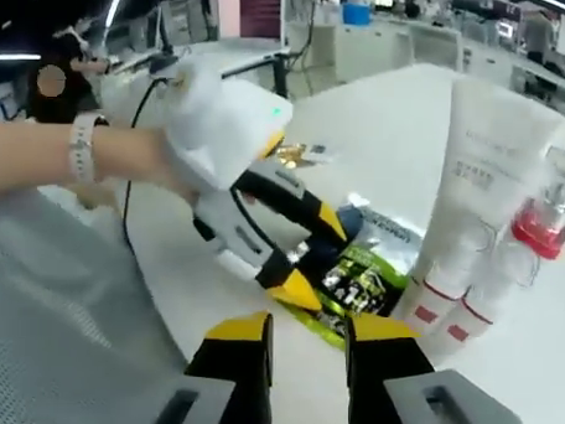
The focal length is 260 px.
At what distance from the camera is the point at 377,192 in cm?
31.8

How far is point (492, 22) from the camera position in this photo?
2183mm

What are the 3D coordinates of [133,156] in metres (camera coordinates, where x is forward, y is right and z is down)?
(0.167, -0.110, -0.038)

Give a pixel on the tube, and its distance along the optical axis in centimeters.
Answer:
(482, 174), 10.7 centimeters

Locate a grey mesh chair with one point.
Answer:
[29, 309]

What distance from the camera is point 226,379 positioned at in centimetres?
6.5

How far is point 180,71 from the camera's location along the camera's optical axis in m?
0.13

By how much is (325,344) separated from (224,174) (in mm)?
154

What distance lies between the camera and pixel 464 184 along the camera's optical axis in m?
0.12

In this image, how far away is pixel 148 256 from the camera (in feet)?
0.96

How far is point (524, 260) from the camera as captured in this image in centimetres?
8.9

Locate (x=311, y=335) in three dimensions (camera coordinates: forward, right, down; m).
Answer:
(0.204, 0.022, 0.104)

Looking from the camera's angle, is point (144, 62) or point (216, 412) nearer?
point (216, 412)

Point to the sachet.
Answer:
(358,273)

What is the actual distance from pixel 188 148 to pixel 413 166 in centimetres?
32.1

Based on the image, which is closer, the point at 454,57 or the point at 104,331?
the point at 104,331

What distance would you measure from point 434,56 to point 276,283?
80.63 inches

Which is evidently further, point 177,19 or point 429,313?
point 177,19

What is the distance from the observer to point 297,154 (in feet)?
1.32

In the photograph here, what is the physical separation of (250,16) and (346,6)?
2.57 m
